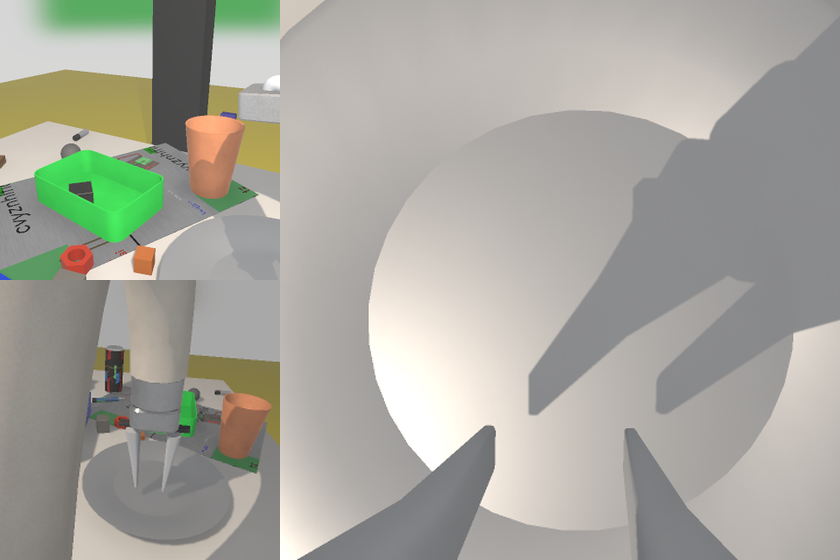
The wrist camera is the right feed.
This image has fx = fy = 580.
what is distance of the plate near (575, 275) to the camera Approx. 18.5 centimetres
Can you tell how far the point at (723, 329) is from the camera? Approx. 18.5 centimetres
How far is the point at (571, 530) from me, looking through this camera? Approx. 19.3 centimetres
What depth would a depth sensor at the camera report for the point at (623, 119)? Approx. 18.0 centimetres
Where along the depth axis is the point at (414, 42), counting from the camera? Approx. 17.0 centimetres
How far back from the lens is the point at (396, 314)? Approx. 18.8 centimetres
